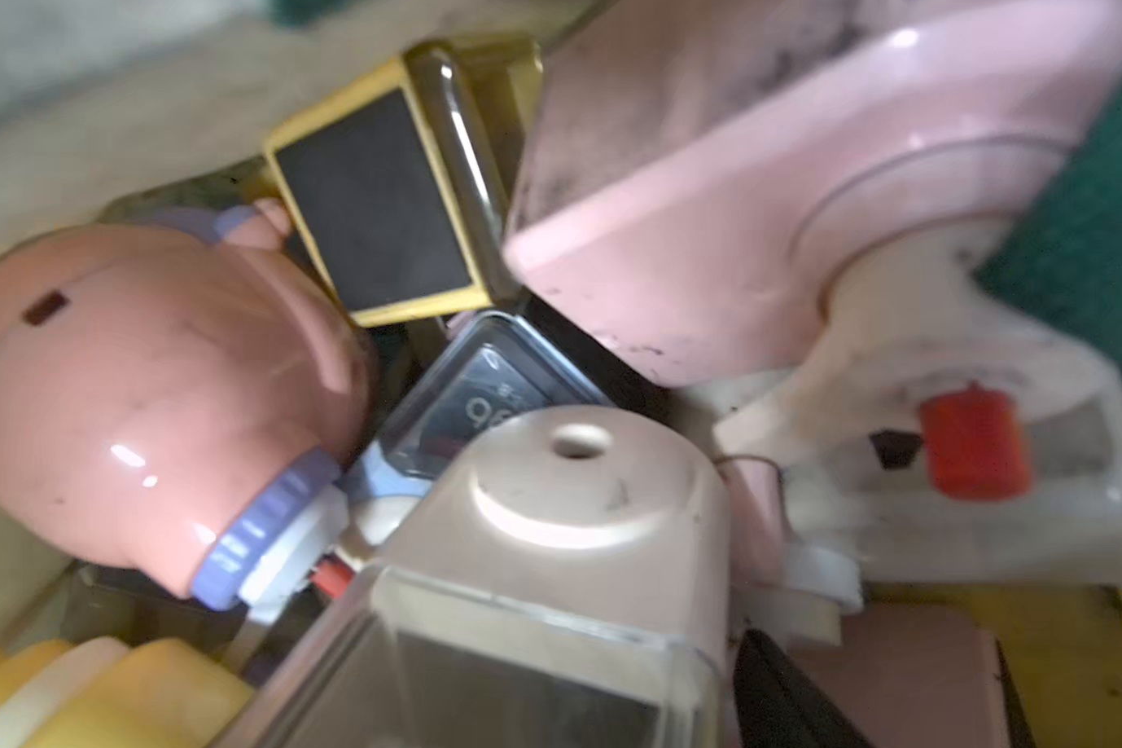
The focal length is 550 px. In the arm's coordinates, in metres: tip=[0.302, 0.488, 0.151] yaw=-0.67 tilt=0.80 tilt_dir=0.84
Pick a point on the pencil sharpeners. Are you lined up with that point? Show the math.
Pencil sharpeners: pixel (578, 500)
Where the gripper would land if lowered vertically: (546, 679)
Offset right in the image ≈ 0.003 m
Offset up in the image ≈ 0.025 m
Image right, in the arm's axes = (cos(yaw), sin(yaw)) = (cos(-0.67), sin(-0.67)) = (0.784, -0.621)
Image up, in the arm's axes = (-sin(yaw), cos(yaw)) = (0.621, 0.784)
Move = offset right × image right + offset up × image up = 0.003 × (0.784, -0.621) + 0.025 × (0.621, 0.784) = (0.018, 0.018) m
Target = tip + move = (0.302, 0.488) + (0.018, 0.018) = (0.320, 0.506) m
Length of the move = √(0.018² + 0.018²) = 0.025 m
Lined up (within 0.02 m)? 0.025 ≥ 0.02, so no
